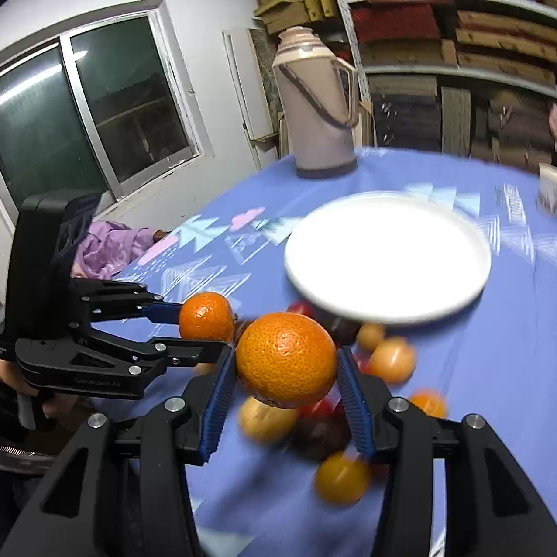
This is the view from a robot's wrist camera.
If a ripple spread out evenly in all directions from the camera, which object would it pass second, the beige thermos jug or the orange @ 285,353? Answer: The beige thermos jug
Pulled directly away from the camera, would the beige thermos jug lead the way ahead of the orange @ 285,353? Answer: Yes
Tapping the white plate @ 380,257 on its left edge sends it which way, away from the centre or toward the centre of the image? Answer: Away from the centre
If a scanner read this picture from top to bottom, which of the beige thermos jug or the orange @ 285,353 would get scanned last? Answer: The orange
